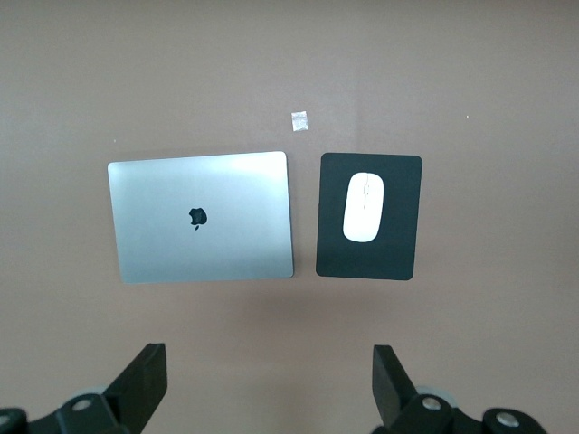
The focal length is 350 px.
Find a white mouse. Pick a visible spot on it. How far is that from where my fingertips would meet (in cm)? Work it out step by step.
Where the fingertips would meet: at (270, 353), depth ≈ 16.4 cm
White mouse: at (363, 214), depth ≈ 57.8 cm
Forward = object depth − fingertip depth = 57.8 − 16.4 = 41.4 cm
Right of the fingertips ≈ 12.7 cm
Down from the fingertips ≈ -7.2 cm
Straight-line distance = √(forward² + right² + down²) = √(41.4² + 12.7² + (-7.2)²) = 43.9 cm
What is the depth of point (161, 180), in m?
0.580
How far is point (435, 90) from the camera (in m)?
0.545
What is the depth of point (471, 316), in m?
0.591
